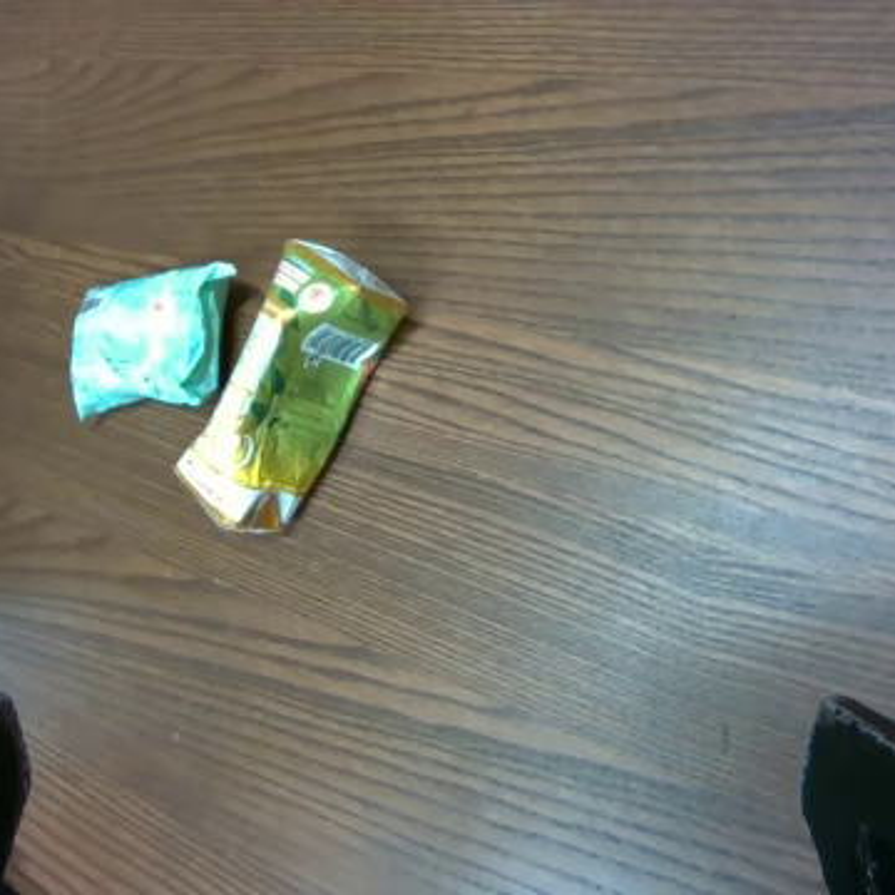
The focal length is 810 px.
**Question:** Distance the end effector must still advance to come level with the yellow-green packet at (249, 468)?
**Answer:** The along-axis distance from the fingertips to the yellow-green packet works out to 0.256 meters.

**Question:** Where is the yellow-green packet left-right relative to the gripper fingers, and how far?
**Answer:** Laterally, the yellow-green packet lies away from the gripper tips by 0.075 meters to the left.

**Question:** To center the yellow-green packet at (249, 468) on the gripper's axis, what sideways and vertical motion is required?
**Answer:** The sideways and vertical offset from the gripper's axis to the yellow-green packet at (249, 468) is 0.075 meters to the left and 0.091 meters down.

